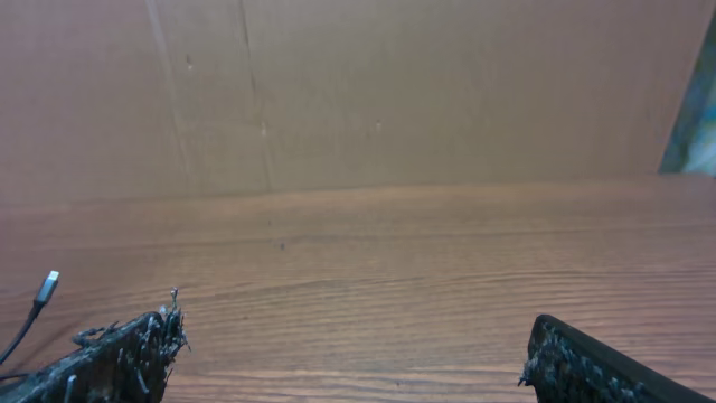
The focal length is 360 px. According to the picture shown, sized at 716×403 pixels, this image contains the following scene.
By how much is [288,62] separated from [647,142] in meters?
0.597

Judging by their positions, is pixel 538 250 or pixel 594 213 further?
pixel 594 213

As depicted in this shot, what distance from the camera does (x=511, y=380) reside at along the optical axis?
0.281 metres

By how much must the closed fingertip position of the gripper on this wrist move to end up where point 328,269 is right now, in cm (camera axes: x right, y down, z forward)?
(-3.2, 4.7, 33.6)

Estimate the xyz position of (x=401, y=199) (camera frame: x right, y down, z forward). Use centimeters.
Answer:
(7.3, 0.0, 57.8)

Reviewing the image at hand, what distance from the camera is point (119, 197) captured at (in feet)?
2.190

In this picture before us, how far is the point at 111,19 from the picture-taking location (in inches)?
21.46

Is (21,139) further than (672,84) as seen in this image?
Yes

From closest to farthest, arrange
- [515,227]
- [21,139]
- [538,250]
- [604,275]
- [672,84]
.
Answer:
[604,275], [538,250], [515,227], [672,84], [21,139]

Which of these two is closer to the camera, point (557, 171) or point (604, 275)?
point (604, 275)

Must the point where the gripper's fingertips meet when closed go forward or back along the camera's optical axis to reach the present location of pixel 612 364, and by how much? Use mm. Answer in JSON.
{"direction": "back", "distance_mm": 27}

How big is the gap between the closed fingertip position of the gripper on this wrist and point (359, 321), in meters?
0.270

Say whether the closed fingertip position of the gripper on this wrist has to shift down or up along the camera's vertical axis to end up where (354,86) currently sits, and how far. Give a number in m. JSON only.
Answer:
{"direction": "up", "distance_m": 0.213}

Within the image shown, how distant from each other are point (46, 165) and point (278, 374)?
24.95 inches

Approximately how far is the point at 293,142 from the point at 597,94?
19.33 inches

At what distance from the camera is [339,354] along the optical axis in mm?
317

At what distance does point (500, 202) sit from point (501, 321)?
253 millimetres

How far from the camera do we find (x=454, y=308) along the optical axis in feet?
1.170

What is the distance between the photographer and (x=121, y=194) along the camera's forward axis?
2.179ft

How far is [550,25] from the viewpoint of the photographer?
1.718ft

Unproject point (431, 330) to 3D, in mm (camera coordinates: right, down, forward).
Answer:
(70, 120, 332)

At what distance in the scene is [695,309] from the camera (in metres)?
0.328

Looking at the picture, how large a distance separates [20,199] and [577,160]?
1010 mm

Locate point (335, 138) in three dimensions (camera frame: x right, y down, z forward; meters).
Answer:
(-0.034, -0.103, 0.608)

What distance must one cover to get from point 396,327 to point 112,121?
0.581 meters

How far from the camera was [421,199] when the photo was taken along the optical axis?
57.2 centimetres

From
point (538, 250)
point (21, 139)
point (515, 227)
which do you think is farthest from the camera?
point (21, 139)
